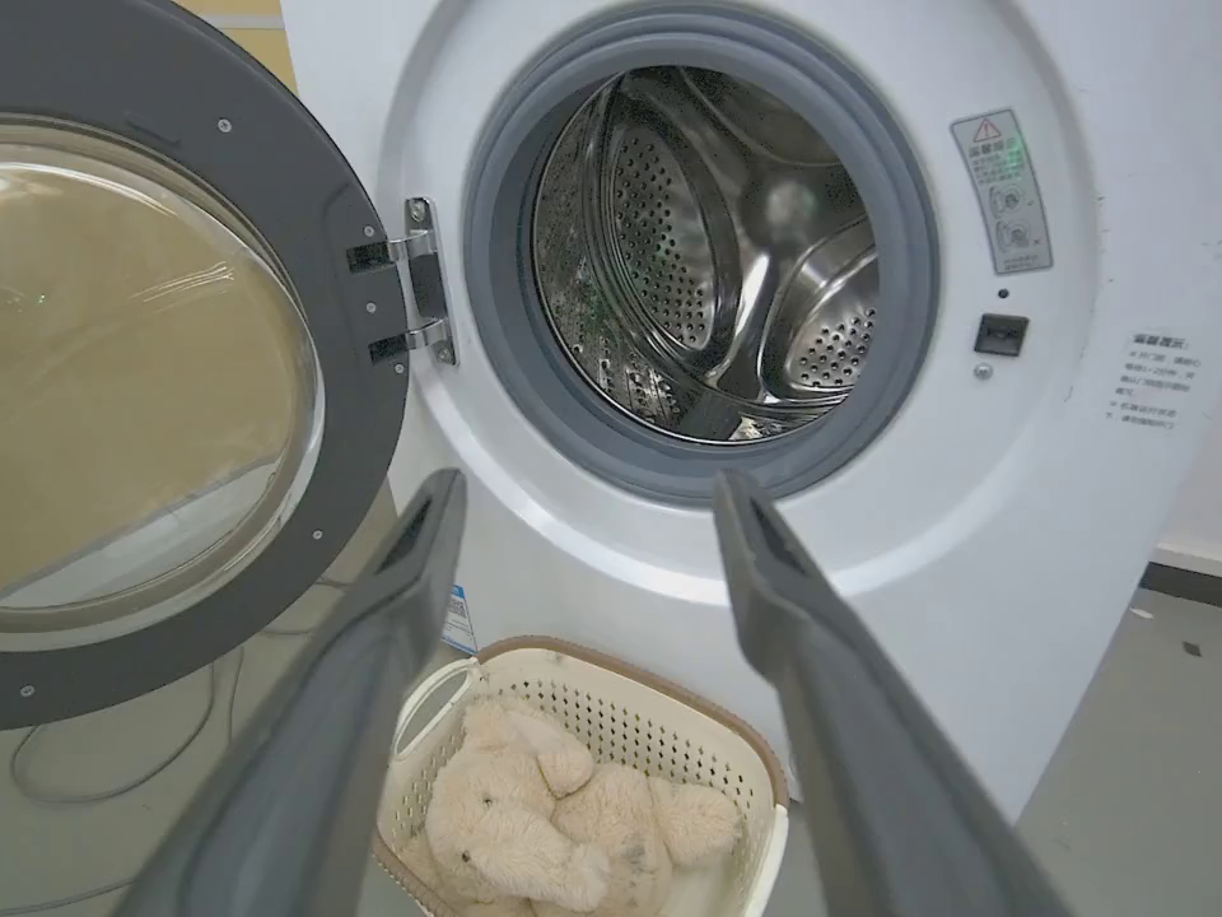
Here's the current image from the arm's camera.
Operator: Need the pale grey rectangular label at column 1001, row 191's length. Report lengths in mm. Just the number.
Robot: 82
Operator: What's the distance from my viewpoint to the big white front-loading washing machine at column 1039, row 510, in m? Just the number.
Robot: 0.352
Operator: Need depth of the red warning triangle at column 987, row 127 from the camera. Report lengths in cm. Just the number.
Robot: 30.0
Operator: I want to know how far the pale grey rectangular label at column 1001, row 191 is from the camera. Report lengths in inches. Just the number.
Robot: 12.2
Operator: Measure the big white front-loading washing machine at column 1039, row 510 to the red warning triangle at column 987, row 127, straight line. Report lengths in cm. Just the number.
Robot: 20.9
